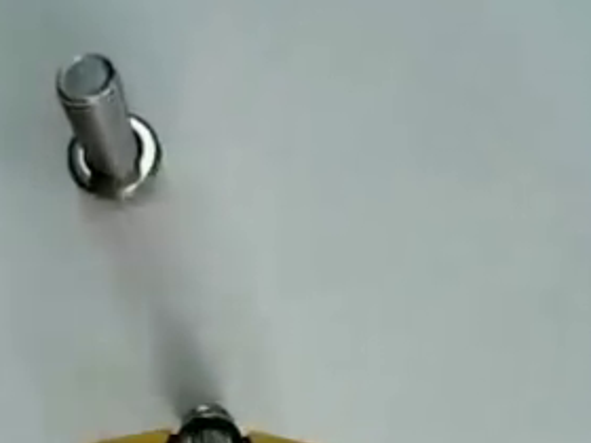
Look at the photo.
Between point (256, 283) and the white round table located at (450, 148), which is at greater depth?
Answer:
Of point (256, 283) and the white round table located at (450, 148), the one farther from the camera is the white round table located at (450, 148).
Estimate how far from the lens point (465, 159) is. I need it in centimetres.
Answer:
The range from the camera to point (465, 159) is 21.3 cm.
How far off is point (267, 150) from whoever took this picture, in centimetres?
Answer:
In camera coordinates, point (267, 150) has a depth of 18.9 cm.
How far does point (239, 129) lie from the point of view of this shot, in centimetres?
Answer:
The picture puts point (239, 129) at a depth of 19.0 cm.
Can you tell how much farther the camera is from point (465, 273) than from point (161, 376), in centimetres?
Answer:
Along the depth axis, point (465, 273) lies beyond point (161, 376) by 4.1 cm.
